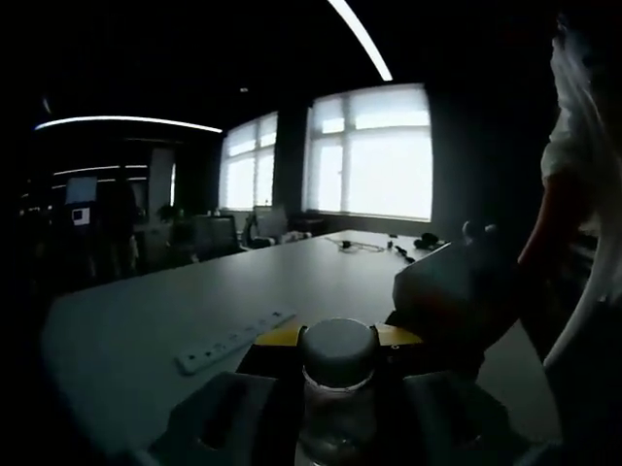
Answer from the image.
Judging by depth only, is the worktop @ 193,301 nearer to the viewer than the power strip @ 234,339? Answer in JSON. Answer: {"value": false}
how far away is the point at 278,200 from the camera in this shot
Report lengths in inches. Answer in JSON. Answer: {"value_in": 123}
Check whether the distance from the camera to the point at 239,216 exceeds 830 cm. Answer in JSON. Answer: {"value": false}
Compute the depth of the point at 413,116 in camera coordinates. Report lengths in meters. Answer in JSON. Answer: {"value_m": 2.04}
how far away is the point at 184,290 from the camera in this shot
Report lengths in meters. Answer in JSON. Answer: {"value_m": 0.50}
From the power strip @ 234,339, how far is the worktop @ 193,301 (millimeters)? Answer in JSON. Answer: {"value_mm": 218}
